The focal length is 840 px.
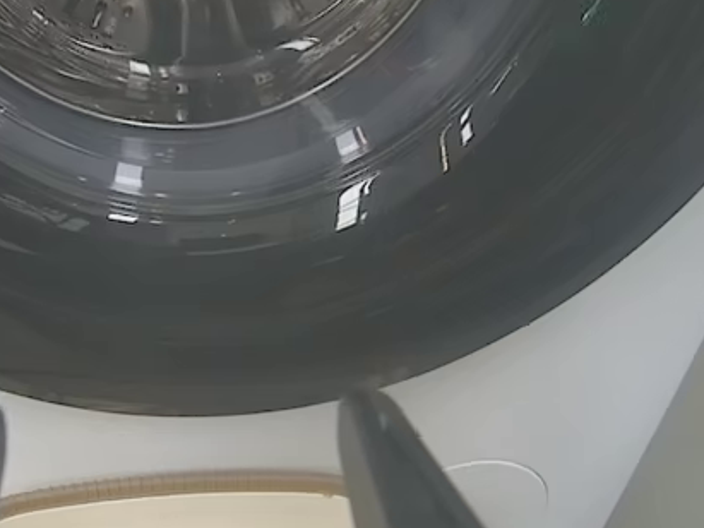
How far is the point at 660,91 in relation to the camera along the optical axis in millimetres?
351

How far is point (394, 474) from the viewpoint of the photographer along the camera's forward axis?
0.095m

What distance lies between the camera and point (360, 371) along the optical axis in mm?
411

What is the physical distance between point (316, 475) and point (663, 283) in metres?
0.215

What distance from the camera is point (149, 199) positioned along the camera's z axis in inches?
15.42

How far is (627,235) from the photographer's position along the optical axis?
385 millimetres

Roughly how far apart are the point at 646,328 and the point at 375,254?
18.3 centimetres

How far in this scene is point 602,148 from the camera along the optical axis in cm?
36.4

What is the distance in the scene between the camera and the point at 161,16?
0.379m

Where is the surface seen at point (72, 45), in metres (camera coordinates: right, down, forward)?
(-0.126, -0.099, 0.372)

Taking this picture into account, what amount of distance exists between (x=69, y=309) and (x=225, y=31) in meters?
0.146

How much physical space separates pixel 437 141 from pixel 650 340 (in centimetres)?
19.1

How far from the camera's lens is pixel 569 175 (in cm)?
37.0

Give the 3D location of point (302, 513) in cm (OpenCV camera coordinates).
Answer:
(-3.0, 14.7, 50.3)

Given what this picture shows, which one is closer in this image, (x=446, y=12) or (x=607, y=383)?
(x=446, y=12)

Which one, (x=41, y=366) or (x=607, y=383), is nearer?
(x=41, y=366)

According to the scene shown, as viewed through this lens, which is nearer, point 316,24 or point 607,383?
point 316,24

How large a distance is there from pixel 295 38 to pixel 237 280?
0.115 metres

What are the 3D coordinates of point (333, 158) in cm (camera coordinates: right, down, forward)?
(-1.0, -4.9, 40.4)

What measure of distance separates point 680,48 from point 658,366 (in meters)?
0.223

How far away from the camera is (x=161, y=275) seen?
14.81 inches
